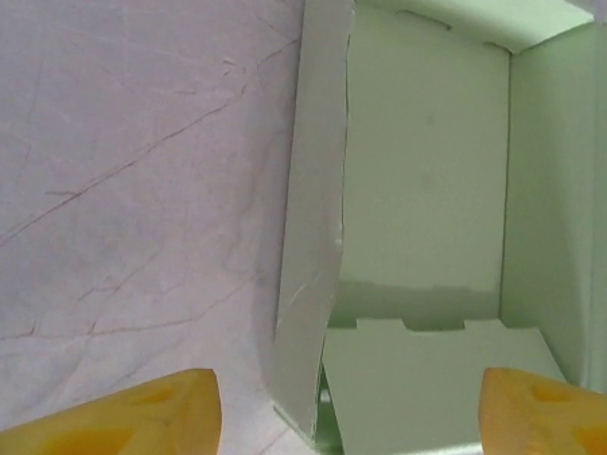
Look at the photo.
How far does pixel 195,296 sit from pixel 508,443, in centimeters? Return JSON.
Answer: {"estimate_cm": 11.0}
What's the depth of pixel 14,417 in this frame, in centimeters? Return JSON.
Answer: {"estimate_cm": 14.9}
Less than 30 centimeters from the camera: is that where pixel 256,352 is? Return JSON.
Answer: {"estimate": true}
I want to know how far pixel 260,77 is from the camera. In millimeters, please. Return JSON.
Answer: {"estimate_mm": 177}
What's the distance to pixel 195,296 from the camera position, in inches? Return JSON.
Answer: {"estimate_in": 6.6}
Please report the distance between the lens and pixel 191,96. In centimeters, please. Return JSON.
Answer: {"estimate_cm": 16.8}
